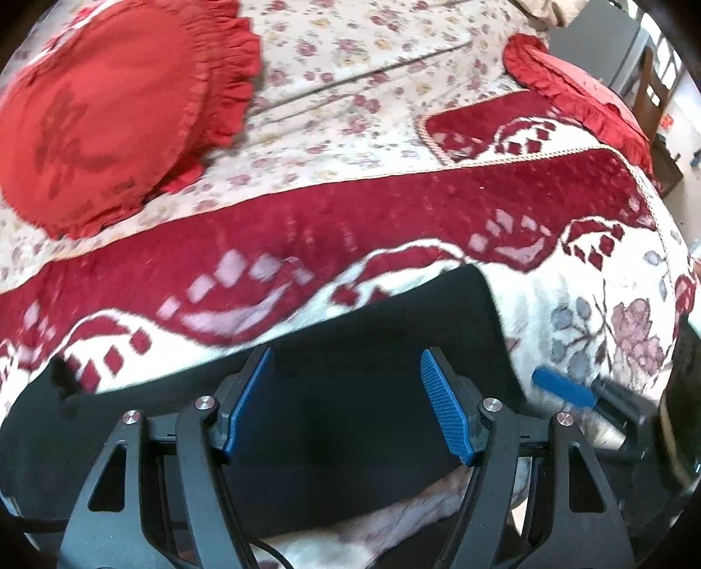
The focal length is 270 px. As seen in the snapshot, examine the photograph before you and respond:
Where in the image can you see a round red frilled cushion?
(109, 113)

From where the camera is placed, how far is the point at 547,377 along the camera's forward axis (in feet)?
0.483

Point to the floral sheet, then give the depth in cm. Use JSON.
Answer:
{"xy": [351, 64], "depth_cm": 28.8}

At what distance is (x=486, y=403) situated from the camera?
0.240 feet

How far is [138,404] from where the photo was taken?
0.122 meters

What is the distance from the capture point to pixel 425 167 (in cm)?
29.5

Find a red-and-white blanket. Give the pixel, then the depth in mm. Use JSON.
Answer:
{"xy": [394, 209], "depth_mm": 230}

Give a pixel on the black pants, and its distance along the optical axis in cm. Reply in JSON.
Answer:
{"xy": [351, 350], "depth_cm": 14.5}

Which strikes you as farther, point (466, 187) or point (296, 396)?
point (466, 187)

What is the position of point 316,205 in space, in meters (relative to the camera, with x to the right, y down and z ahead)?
(-0.026, -0.070, 0.224)

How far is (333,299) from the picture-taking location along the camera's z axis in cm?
18.1

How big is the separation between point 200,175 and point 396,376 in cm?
33.5

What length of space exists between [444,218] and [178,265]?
0.231m

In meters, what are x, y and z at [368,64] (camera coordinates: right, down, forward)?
(0.031, -0.322, 0.291)

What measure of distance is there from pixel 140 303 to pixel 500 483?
0.769ft

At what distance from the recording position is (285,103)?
29.5cm

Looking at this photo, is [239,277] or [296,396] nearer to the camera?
[296,396]

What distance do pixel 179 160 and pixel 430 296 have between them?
0.313m

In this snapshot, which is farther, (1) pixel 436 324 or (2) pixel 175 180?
(2) pixel 175 180

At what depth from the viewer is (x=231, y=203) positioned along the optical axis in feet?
0.793

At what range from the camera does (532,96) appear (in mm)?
303
